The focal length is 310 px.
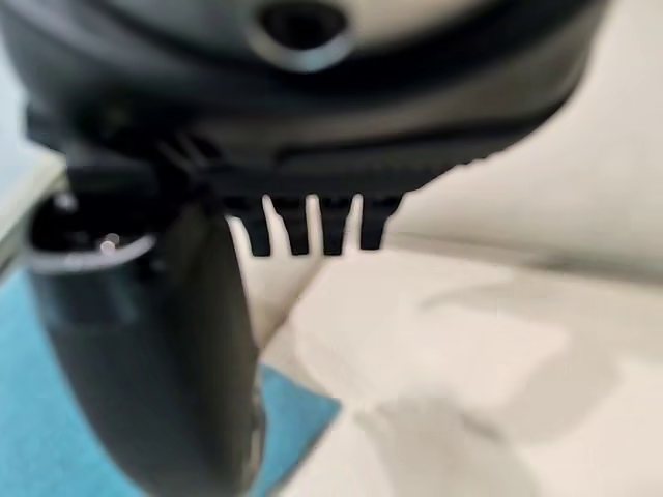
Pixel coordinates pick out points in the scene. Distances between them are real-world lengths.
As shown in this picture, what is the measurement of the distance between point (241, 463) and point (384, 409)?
25.5cm

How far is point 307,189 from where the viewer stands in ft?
0.264

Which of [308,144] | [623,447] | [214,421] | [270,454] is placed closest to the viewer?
[308,144]

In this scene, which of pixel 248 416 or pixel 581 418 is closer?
pixel 248 416

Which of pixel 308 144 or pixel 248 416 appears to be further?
pixel 248 416

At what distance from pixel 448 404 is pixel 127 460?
0.882 ft

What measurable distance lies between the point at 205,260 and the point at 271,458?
359 mm

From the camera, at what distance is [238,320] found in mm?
98

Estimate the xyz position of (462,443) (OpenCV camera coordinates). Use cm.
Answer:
(11.1, 15.5, 26.2)

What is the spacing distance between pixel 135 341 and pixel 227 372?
0.103 feet

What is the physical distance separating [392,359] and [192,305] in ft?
1.051

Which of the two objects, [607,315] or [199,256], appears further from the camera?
[607,315]

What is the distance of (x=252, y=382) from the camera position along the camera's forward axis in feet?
0.364

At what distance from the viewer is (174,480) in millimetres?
99

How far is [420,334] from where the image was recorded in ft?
1.163

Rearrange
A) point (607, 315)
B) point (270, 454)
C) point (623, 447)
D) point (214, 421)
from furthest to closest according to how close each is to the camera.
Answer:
point (270, 454) > point (607, 315) > point (623, 447) > point (214, 421)

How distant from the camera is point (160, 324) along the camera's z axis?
75 millimetres

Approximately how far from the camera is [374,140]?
0.063m

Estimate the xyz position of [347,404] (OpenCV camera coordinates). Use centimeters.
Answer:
(2.0, 17.1, 36.7)

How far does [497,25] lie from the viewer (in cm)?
4.6

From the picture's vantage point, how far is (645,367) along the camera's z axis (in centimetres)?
20.5

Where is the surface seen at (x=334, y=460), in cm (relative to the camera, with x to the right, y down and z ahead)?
(0.4, 21.7, 33.8)
